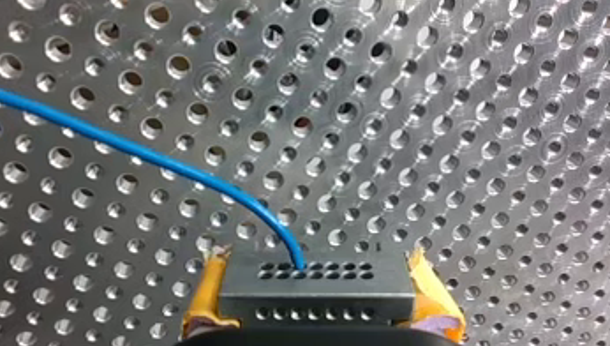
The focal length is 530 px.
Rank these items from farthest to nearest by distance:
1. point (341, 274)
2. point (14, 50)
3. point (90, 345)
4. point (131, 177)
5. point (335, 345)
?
point (90, 345) > point (131, 177) > point (14, 50) > point (341, 274) > point (335, 345)

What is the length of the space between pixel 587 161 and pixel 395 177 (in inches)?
3.78

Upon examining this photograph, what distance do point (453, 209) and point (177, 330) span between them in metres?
0.152

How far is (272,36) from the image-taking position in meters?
0.217

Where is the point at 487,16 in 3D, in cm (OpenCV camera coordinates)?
(7.5, -6.4, 22.3)

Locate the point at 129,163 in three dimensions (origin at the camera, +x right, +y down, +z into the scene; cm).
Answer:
(-7.5, -0.4, 22.8)

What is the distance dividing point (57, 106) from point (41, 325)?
11.2 centimetres

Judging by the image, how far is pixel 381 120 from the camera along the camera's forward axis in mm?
236

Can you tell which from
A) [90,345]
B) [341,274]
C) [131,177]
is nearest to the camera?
[341,274]

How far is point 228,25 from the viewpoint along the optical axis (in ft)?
0.693

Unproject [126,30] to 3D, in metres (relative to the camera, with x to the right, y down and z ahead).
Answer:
(-0.068, -0.054, 0.207)

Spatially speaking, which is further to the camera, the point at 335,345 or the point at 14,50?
the point at 14,50

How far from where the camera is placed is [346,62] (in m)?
0.223

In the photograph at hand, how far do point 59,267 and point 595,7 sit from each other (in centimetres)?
26.2

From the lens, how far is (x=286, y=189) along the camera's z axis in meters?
0.243

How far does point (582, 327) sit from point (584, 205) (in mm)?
84

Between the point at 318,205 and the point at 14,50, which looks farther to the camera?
the point at 318,205

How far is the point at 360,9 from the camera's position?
215 millimetres

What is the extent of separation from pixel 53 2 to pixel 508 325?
273mm

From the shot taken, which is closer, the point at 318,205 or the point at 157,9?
the point at 157,9

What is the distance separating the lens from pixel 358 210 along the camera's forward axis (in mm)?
254

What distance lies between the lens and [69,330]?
0.856 feet

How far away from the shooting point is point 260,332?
0.268 ft
